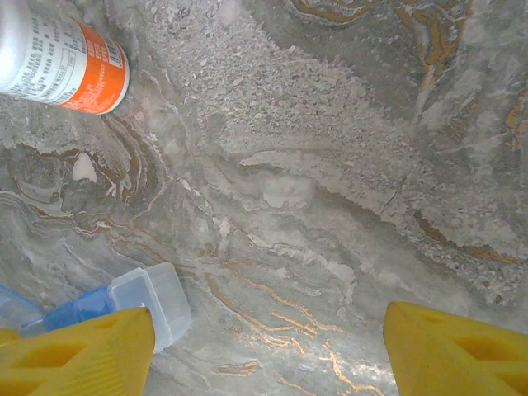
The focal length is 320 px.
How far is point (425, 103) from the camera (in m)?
0.12
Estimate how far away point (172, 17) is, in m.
0.17
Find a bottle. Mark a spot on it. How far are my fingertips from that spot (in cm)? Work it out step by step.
Where the fingertips would meet: pixel (268, 320), depth ≈ 9.3 cm
Bottle: pixel (62, 62), depth ≈ 14.4 cm
Ahead = object depth − fingertip depth = 14.4 − 9.3 = 5.1 cm
Right of the fingertips ≈ -9.3 cm
Down from the fingertips ≈ -9.7 cm
Total distance = √(ahead² + right² + down²) = √(5.1² + (-9.3)² + (-9.7)²) = 14.4 cm
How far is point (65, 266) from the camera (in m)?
0.21
